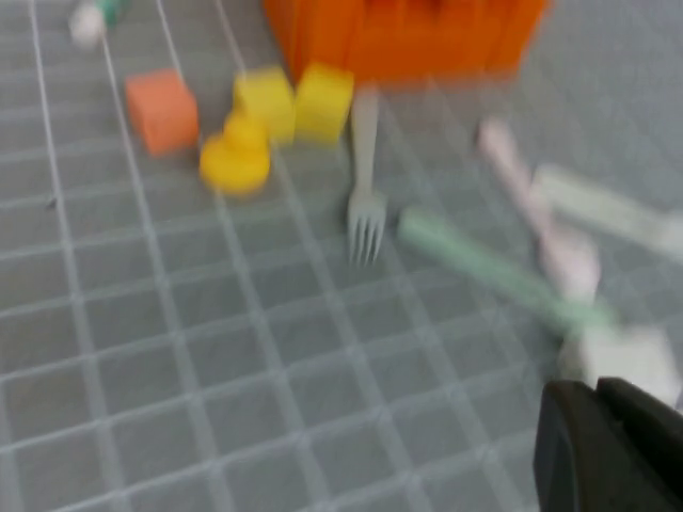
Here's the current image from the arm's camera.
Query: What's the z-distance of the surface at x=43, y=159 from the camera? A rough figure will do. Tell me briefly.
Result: Approximately 439 millimeters.
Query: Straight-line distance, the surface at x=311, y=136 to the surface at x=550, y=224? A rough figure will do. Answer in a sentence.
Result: My estimate is 183 millimeters.
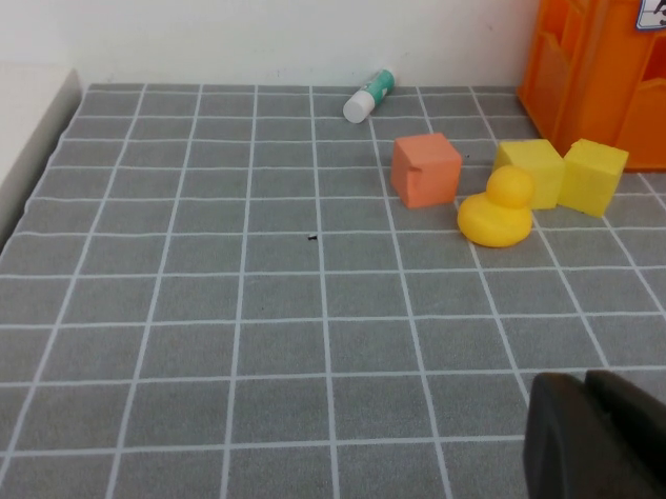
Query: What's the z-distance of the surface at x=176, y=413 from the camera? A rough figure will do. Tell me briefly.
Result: Approximately 308 millimeters.
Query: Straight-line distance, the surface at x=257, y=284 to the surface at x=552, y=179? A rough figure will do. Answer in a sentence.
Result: My estimate is 210 millimeters.
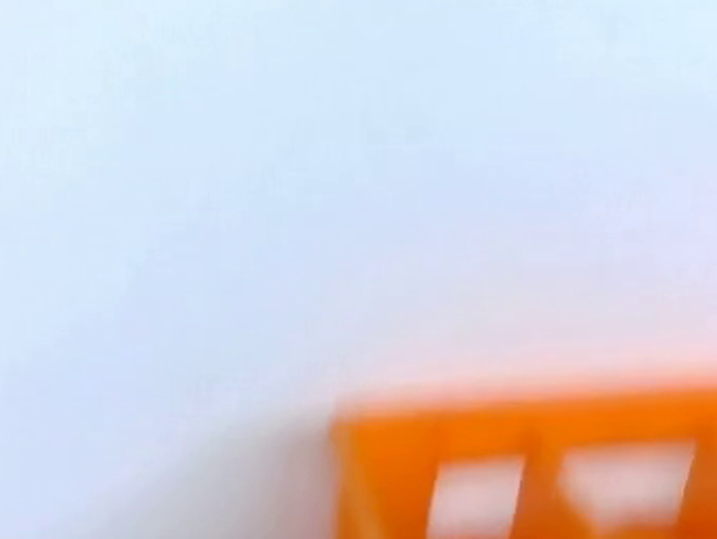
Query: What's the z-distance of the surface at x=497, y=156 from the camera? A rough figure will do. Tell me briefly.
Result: Approximately 389 millimeters.
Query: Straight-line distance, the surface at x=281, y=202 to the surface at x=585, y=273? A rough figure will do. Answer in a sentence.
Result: My estimate is 109 millimeters.
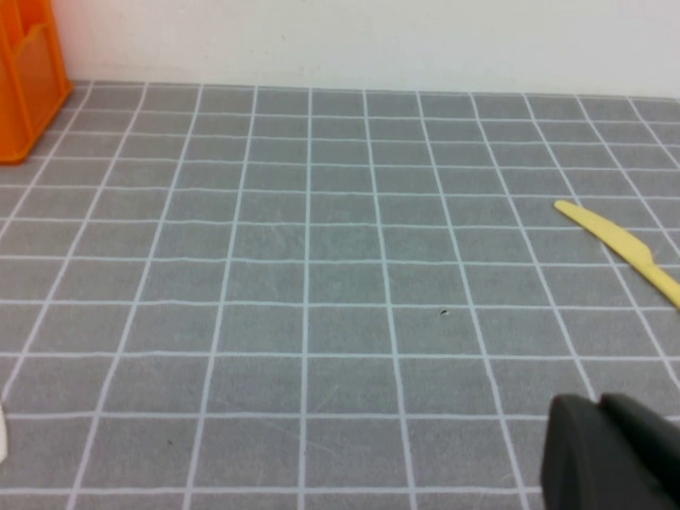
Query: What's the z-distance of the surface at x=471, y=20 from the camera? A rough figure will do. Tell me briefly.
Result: Approximately 545 millimeters.
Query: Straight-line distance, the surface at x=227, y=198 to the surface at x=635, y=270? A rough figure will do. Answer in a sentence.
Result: My estimate is 272 millimeters.
